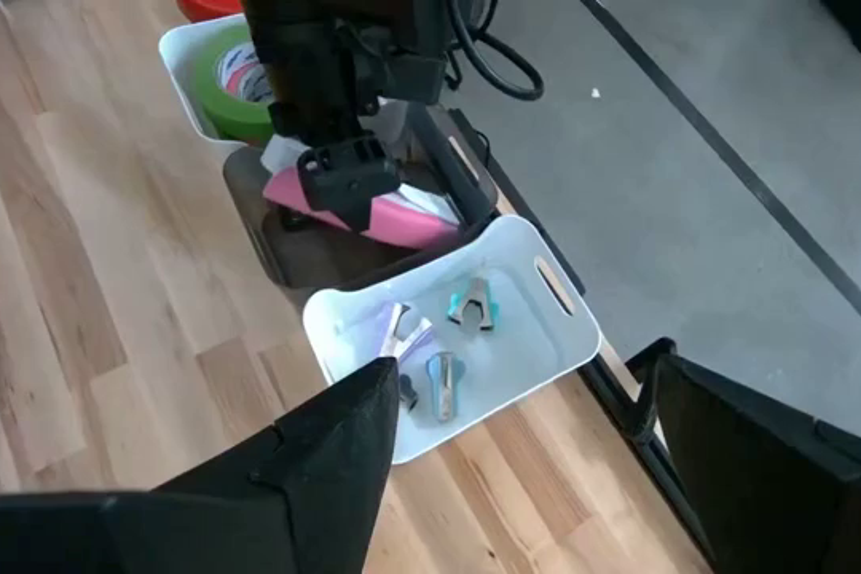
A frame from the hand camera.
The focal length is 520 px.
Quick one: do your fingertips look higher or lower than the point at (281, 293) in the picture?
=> lower
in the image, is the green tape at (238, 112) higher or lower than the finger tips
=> higher
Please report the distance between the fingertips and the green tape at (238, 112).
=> 42.7 cm
